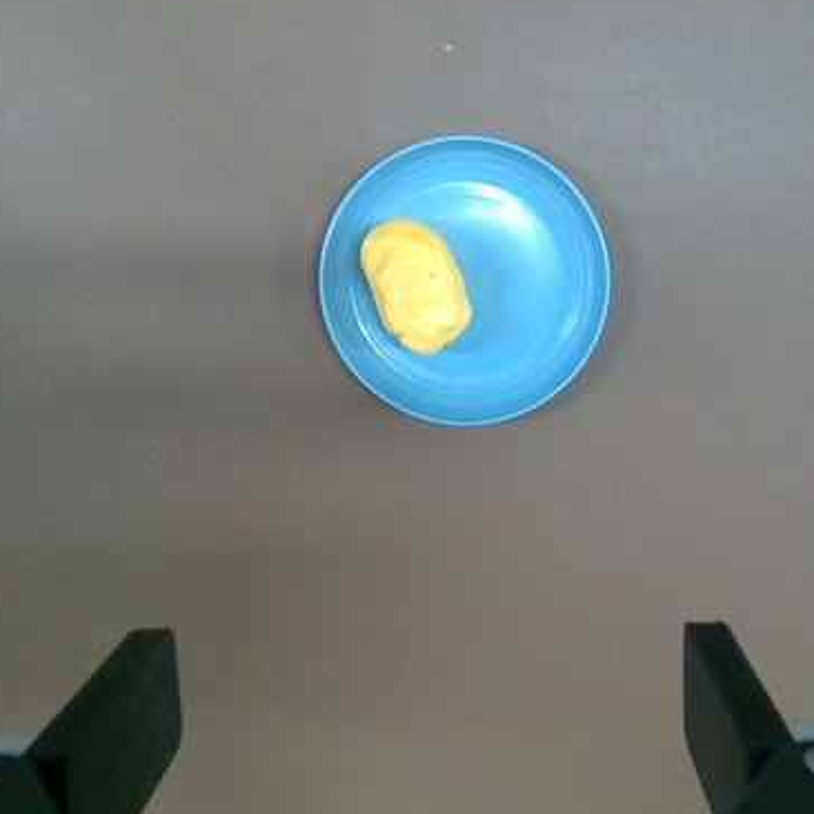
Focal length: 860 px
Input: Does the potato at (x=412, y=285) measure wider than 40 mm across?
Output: yes
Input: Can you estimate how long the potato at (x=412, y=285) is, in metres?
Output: 0.088 m.
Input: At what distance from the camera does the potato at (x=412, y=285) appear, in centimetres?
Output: The camera is 55.2 cm from the potato at (x=412, y=285).
